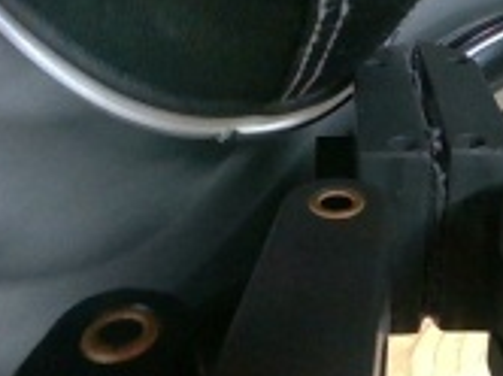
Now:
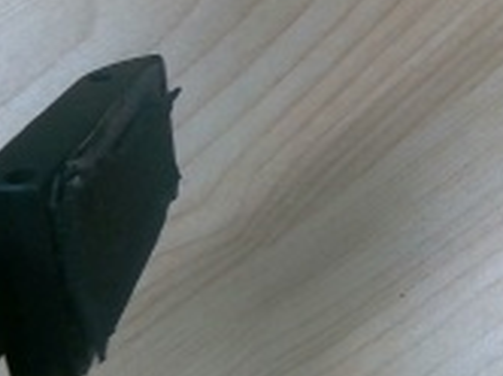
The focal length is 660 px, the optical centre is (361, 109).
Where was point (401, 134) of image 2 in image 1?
out of view
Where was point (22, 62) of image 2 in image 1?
out of view
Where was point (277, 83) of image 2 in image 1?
out of view
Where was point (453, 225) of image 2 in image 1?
out of view
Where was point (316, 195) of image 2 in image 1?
out of view
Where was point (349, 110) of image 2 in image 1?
out of view
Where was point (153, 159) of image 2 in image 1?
on the gripper
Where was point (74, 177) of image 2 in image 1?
on the gripper
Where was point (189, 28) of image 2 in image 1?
out of view
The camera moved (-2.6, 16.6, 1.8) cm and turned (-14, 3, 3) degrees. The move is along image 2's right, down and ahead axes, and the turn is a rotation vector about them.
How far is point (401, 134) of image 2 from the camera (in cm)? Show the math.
Match in image 1: out of view, so can't triangulate
Depth ~ 17.5 cm
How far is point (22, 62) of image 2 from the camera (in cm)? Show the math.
Match in image 1: out of view, so can't triangulate
Depth ~ 16.9 cm
